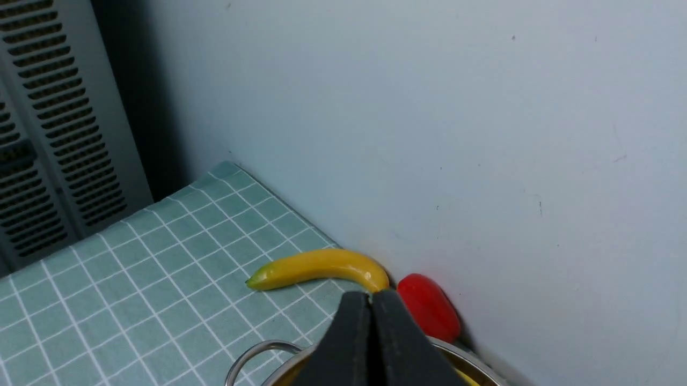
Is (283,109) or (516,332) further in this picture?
(283,109)

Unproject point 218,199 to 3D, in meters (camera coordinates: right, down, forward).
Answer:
(-0.242, -0.004, 0.872)

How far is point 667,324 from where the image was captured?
0.363 m

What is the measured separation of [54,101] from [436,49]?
0.742 metres

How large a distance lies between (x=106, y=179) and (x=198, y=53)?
38.5 centimetres

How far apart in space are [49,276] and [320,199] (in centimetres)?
42.1

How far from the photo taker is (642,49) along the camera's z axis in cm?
28.4

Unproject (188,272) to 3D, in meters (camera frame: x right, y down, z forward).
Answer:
(-0.246, 0.105, 0.724)

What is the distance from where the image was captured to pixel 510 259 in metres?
0.473

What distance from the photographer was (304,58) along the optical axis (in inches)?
22.46

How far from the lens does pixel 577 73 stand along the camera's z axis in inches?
12.63

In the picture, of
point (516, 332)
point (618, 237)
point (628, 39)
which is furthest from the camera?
point (516, 332)

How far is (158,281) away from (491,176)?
0.511 m

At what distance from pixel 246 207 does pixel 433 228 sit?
1.360 ft

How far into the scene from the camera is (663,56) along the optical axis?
10.88 inches

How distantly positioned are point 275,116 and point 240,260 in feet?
0.741

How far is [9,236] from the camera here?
2.902 feet

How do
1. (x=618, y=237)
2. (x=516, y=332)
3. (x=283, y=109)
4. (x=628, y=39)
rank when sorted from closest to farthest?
1. (x=628, y=39)
2. (x=618, y=237)
3. (x=516, y=332)
4. (x=283, y=109)

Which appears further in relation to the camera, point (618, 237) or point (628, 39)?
point (618, 237)

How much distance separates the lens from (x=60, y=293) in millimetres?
700

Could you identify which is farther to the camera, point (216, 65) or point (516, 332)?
point (216, 65)

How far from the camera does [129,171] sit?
104.1 cm

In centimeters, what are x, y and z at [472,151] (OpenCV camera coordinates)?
(10.7, -4.5, 44.2)
